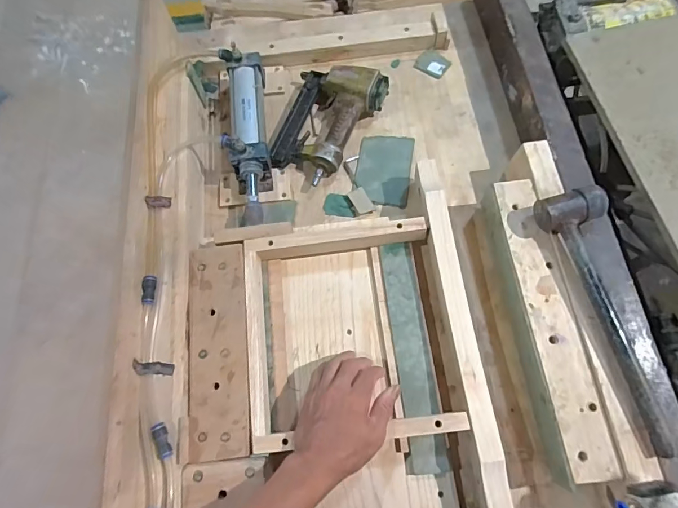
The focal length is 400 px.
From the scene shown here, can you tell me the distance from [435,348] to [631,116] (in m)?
0.44

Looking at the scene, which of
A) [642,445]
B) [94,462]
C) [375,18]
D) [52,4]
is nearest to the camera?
[94,462]

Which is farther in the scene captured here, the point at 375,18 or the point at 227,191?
the point at 375,18

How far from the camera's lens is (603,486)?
1.738 ft

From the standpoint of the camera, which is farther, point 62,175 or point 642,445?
point 62,175

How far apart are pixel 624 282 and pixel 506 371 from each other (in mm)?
194

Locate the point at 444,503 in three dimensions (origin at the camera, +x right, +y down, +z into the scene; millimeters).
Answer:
(136, 323, 528)

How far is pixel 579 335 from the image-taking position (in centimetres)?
53.5

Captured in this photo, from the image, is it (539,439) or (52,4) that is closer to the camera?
(539,439)

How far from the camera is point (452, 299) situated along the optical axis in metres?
0.56

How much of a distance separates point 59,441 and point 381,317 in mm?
423

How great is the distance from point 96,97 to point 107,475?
19.79 inches

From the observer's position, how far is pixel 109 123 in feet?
1.80

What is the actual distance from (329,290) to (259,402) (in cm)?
19.4

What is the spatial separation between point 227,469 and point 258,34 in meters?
0.79

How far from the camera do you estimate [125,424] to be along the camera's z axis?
47.3 cm

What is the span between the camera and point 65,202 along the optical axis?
0.52 meters

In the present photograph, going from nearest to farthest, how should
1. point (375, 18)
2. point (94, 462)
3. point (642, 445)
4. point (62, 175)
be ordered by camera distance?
point (94, 462) → point (642, 445) → point (62, 175) → point (375, 18)

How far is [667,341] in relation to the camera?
55.8 centimetres

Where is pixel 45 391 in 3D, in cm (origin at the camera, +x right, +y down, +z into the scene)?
(-34.1, 15.9, 45.6)

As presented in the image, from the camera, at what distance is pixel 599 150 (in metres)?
0.80

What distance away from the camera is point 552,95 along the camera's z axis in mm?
658

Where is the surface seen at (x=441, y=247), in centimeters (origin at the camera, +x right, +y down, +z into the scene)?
(14.5, -0.9, 58.1)
